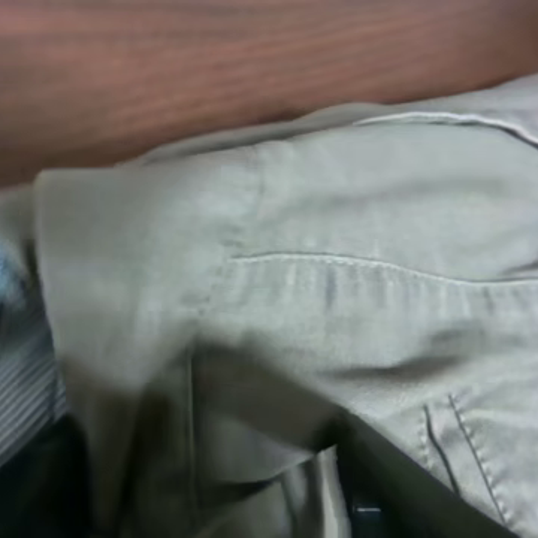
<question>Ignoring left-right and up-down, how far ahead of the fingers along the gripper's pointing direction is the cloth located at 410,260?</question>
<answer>0.075 m</answer>
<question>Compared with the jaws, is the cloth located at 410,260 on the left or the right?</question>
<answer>right</answer>
